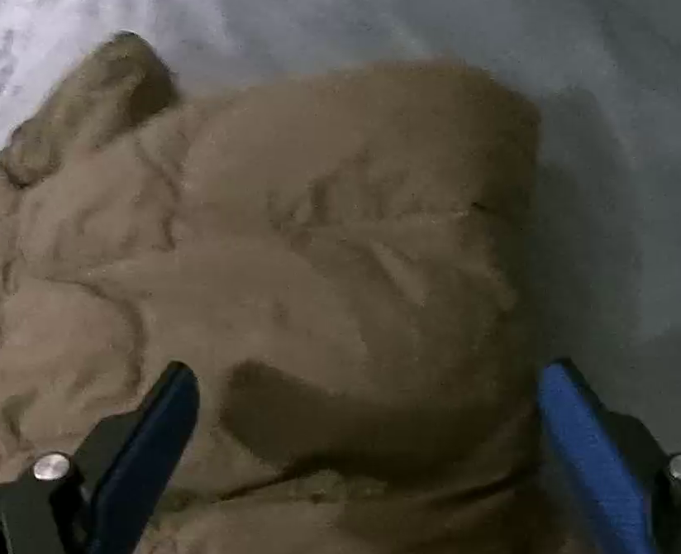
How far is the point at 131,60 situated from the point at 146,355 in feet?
0.67

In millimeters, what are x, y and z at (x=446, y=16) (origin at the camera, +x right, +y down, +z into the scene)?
(51, -126, 220)

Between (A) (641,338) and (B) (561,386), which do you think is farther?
(A) (641,338)

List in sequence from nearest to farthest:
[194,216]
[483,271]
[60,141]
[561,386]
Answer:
[561,386], [483,271], [194,216], [60,141]

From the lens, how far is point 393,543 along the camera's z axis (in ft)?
0.39

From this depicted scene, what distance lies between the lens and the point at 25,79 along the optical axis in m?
0.52

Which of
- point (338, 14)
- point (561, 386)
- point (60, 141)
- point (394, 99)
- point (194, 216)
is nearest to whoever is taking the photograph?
point (561, 386)

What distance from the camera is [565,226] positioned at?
0.16 metres

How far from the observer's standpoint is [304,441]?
0.13m

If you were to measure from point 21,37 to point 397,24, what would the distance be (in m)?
0.74

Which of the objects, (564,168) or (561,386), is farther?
(564,168)

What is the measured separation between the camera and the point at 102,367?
163 millimetres

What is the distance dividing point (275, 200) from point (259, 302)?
0.112ft

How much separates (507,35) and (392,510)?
194 mm

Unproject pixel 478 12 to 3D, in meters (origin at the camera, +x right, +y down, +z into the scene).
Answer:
(0.065, -0.125, 0.211)

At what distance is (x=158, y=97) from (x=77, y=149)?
0.191 ft

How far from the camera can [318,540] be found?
12.3 centimetres

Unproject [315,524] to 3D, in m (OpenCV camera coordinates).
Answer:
(-0.007, 0.067, 0.125)

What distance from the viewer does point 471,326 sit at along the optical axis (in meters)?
0.12

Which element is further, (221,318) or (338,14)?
(338,14)

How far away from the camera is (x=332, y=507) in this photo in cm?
12.5

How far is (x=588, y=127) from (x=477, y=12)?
0.287 ft

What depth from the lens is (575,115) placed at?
0.17 m
